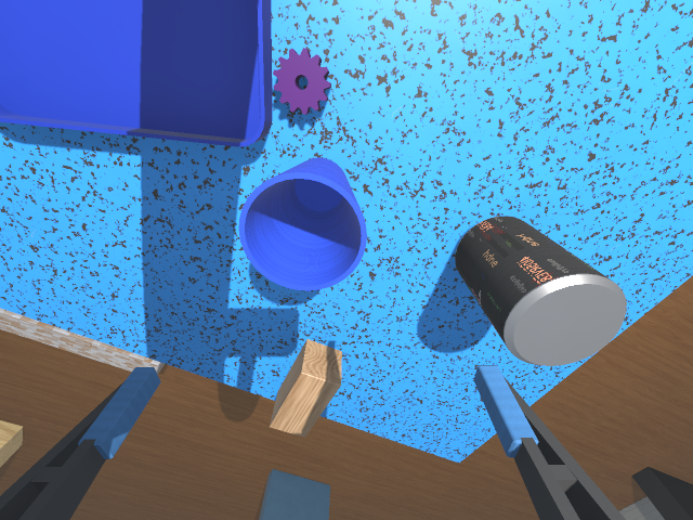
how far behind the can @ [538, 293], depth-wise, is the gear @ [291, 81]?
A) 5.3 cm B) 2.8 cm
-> B)
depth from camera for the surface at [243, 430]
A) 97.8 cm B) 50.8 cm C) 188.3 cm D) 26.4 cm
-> C)
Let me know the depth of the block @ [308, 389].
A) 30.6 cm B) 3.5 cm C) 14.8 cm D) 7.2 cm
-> A)
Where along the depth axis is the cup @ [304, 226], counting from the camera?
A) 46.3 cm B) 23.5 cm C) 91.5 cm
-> B)
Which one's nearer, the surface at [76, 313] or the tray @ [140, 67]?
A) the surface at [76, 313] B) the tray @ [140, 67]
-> B)
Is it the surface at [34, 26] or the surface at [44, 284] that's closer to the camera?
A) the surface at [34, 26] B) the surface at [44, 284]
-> A)
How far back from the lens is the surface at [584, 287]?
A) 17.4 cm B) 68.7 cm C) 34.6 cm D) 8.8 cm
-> A)
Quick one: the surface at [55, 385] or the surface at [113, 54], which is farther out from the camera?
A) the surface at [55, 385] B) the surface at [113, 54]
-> A)
